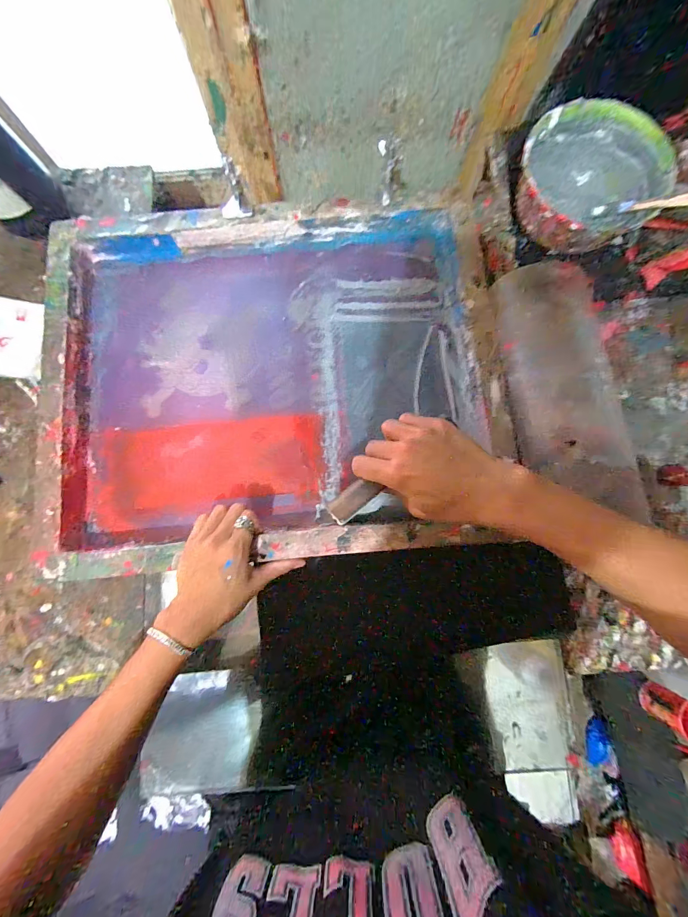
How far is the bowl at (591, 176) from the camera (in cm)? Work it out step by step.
Edges: (515, 197), (687, 197)
Actual size ≈ 22.3 cm
Size in pixels = 687 - 515 = 172 px
Focal length ≈ 340 px
Depth = focal length * actual size / size in pixels = 340 * 22.3 / 172 = 44.1 cm
